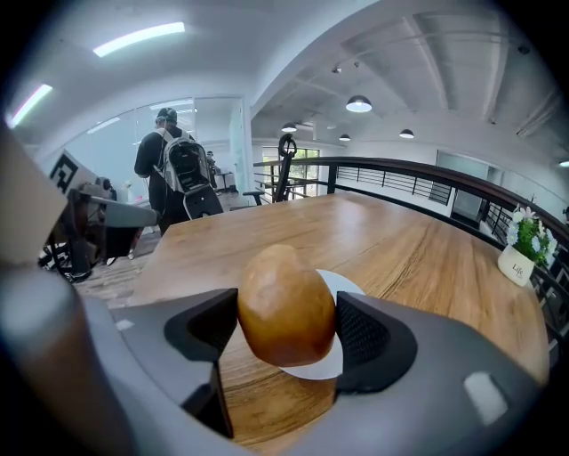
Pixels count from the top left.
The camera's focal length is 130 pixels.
estimated depth of the spot at pixel [388, 119]:
10 ft
estimated depth of the spot at pixel [343, 113]:
12 ft
more remote of the food at [285, 303] and the spot at pixel [364, 176]:
The spot at pixel [364, 176]
the spot at pixel [258, 122] distance to camera:
12 ft
the spot at pixel [371, 223] vs the spot at pixel [199, 282] nearer:
The spot at pixel [199, 282]
